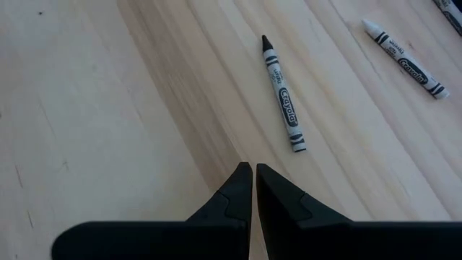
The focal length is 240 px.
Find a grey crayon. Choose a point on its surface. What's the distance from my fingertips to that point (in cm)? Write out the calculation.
Where the fingertips would meet: pixel (256, 172), depth ≈ 10.9 cm
Grey crayon: pixel (279, 86), depth ≈ 17.0 cm
Forward = object depth − fingertip depth = 17.0 − 10.9 = 6.1 cm
Right of the fingertips ≈ 2.2 cm
Down from the fingertips ≈ -5.1 cm
Total distance = √(forward² + right² + down²) = √(6.1² + 2.2² + (-5.1)²) = 8.2 cm
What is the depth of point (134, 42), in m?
0.167
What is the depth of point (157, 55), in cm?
16.7
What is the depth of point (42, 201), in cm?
13.4
